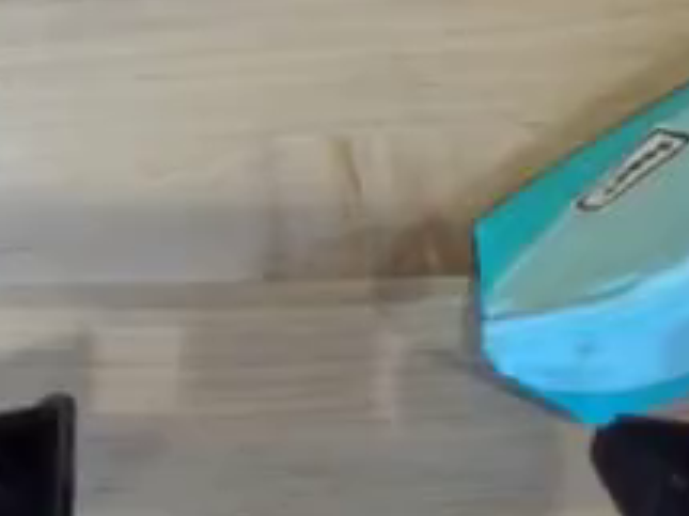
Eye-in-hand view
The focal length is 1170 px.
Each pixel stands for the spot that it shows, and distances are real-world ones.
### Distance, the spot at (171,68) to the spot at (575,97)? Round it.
13 centimetres

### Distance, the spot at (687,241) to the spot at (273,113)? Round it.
13 centimetres

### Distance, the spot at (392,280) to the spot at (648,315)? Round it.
9 centimetres

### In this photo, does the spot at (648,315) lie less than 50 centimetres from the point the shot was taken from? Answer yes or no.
yes

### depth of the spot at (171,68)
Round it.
39 centimetres

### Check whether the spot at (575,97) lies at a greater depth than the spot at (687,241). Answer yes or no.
yes

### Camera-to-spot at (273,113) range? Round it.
39 centimetres

